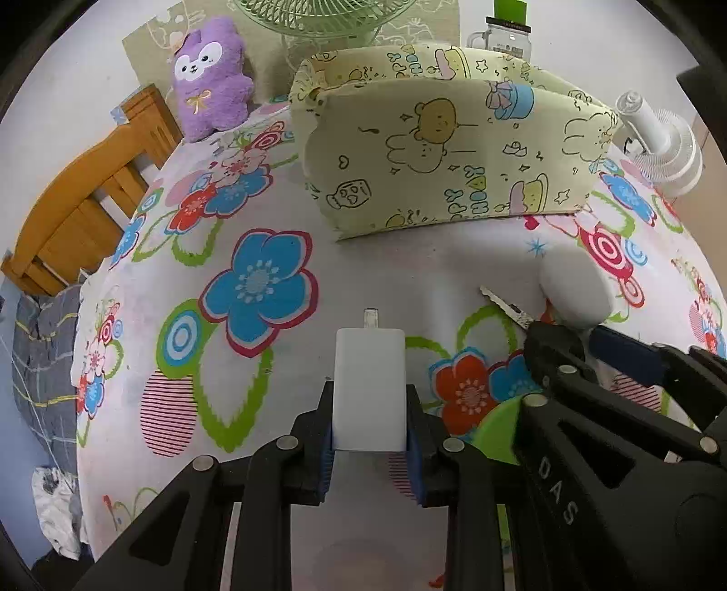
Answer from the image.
The real width of the white rectangular plug adapter at <370, 390> is roughly 2.5 cm.
